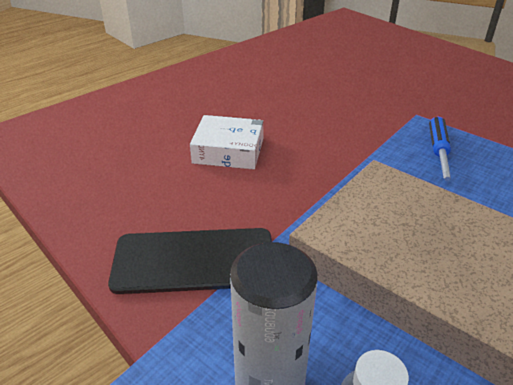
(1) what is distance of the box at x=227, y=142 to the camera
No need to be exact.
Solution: 23 inches
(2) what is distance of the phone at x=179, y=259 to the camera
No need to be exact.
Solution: 19 inches
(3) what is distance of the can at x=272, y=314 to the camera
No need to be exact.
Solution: 11 inches
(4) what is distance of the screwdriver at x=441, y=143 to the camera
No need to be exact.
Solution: 24 inches
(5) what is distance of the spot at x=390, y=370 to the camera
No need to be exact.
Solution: 11 inches
